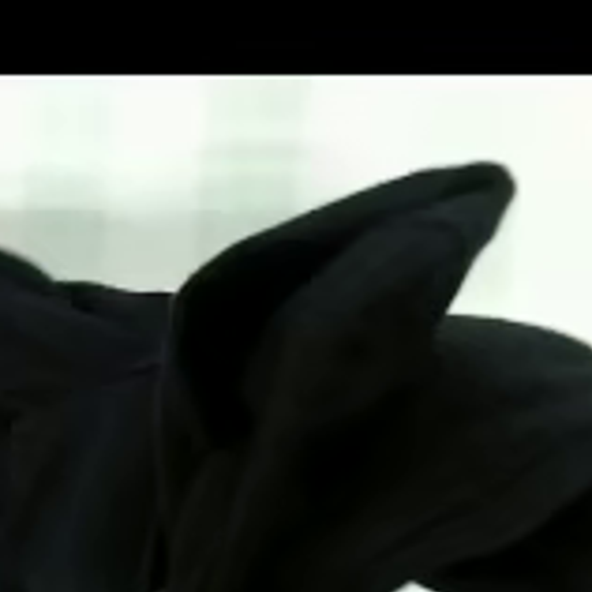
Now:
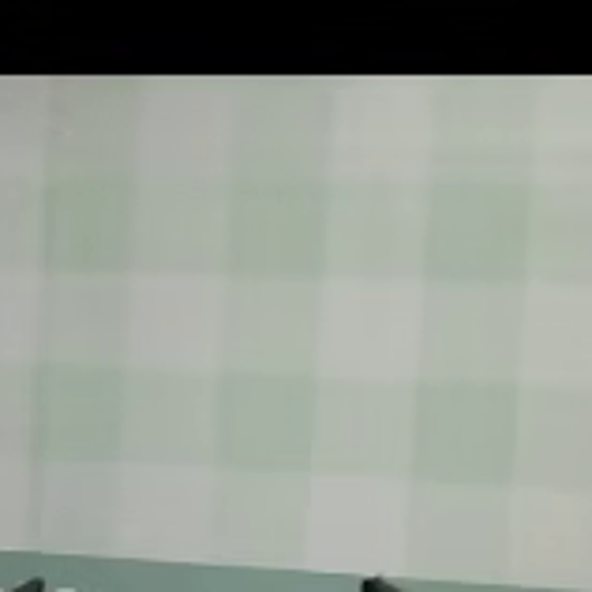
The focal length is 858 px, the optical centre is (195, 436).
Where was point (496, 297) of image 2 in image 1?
out of view
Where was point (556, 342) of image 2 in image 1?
out of view
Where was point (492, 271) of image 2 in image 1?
out of view
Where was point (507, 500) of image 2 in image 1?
out of view
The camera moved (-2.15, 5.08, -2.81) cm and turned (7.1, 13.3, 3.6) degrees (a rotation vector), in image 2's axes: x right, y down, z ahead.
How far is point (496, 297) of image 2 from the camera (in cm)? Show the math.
Match in image 1: out of view, so can't triangulate
Depth ≈ 34.8 cm
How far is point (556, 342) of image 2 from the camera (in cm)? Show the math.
Match in image 1: out of view, so can't triangulate
Depth ≈ 34.6 cm
